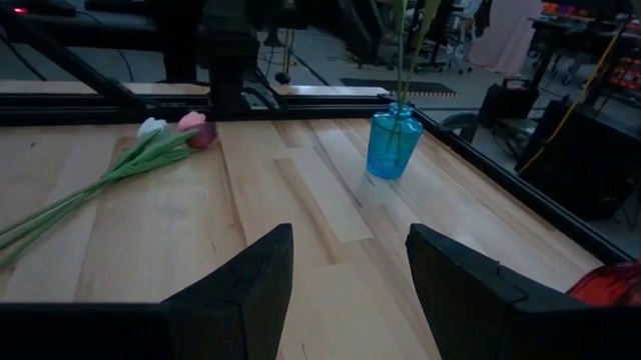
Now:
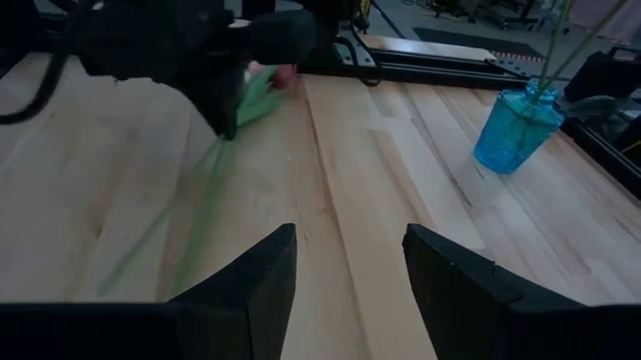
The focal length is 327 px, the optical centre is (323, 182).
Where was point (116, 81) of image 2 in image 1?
[33, 144]
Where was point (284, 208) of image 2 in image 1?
[196, 228]
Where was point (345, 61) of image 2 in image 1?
[252, 107]
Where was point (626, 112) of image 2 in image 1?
[526, 129]
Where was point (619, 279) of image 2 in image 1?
[480, 244]
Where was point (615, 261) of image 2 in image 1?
[478, 232]
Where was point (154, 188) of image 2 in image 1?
[71, 227]
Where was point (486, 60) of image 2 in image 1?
[378, 95]
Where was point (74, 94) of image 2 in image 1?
out of view
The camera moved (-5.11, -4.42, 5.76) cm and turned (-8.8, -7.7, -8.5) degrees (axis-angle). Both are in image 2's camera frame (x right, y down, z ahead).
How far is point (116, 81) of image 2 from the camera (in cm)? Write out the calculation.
Same point in image 1: (33, 144)
Lens distortion: small
Corrected for the turn = (33, 144) rotated by (8.8, 7.7, 8.5) degrees = (106, 61)
Shift in y = 61 - 81 = -20 px
Pixels from centre = 61 - 182 = -121 px
Depth = (focal length * move down - pixels from centre * move ahead) / shift = (327 * (-4.42) - (-121) * 5.76) / (-20) = (-1445.34 - (-696.96)) / (-20) = -748.38 / (-20) = 37.4 cm
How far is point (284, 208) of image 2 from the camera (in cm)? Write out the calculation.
Same point in image 1: (196, 228)
Lens distortion: small
Corrected for the turn = (196, 228) rotated by (8.8, 7.7, 8.5) degrees = (243, 162)
Shift in y = 162 - 208 = -46 px
Pixels from centre = 162 - 182 = -20 px
Depth = (focal length * move down - pixels from centre * move ahead) / shift = (327 * (-4.42) - (-20) * 5.76) / (-46) = (-1445.34 - (-115.2)) / (-46) = -1330.14 / (-46) = 28.9 cm
